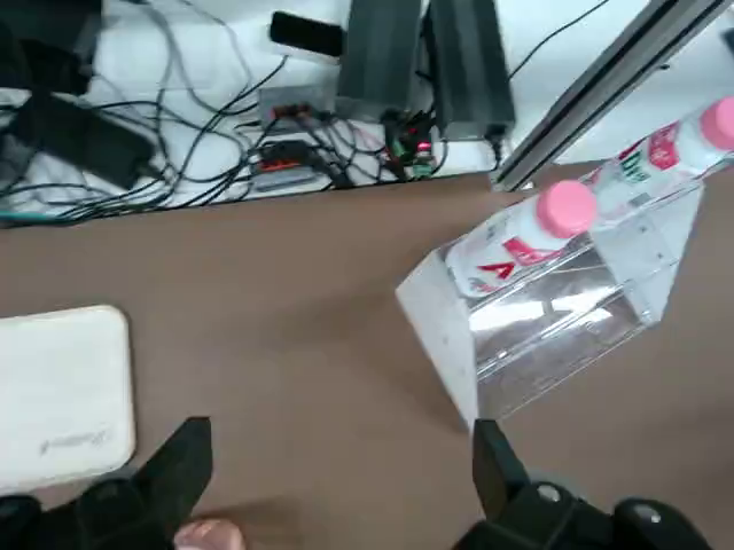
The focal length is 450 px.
The pink cap located at x=567, y=205 would end up on which side, right or left, if the picture were turned through 360°?
right
A crop window starts centred on the image; to bring it closer to the bottle located at x=531, y=232, should it slide left or right?
right
